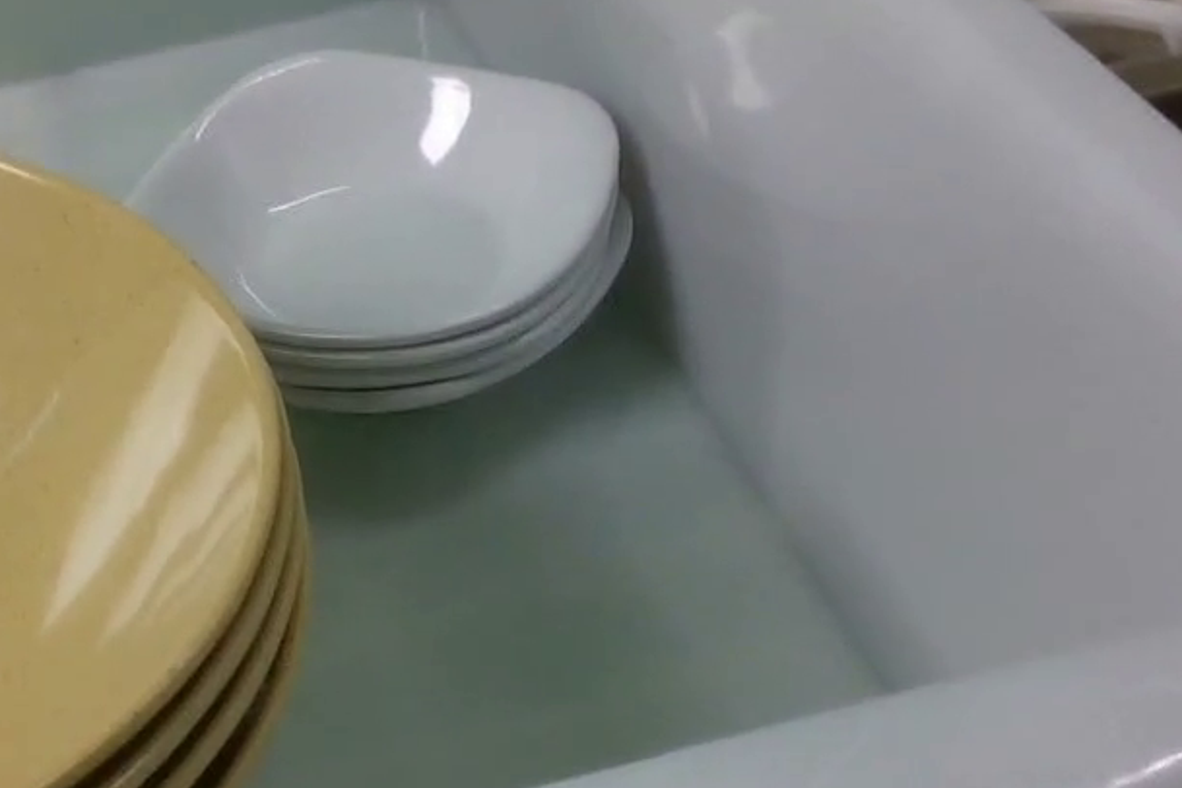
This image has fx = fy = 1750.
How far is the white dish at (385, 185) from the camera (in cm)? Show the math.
Actual size ≈ 12.7 cm
Edges: (149, 174), (597, 230)
Size in pixels = √((597 - 149)² + (230 - 174)²) = 451 px
Depth = focal length · actual size / size in pixels = 1750 · 12.7 / 451 = 49.3 cm
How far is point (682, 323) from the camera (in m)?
0.480
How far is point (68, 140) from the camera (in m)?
0.608
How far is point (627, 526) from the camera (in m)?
0.449
